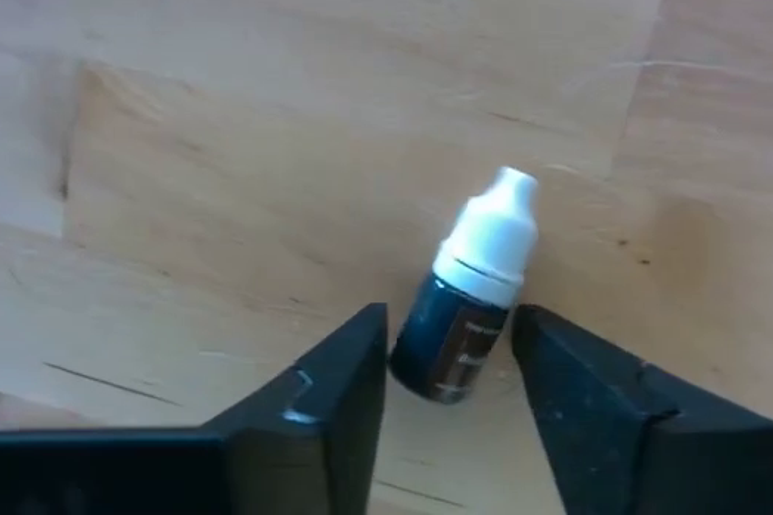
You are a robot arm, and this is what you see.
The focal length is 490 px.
fingertips to the white cap seen at x=494, y=226 under 0.057m? Reply YES or NO. -> YES.
For the dark food coloring bottle seen at x=456, y=331, what's the left/right correction for the gripper? -> Left: 0.004m.
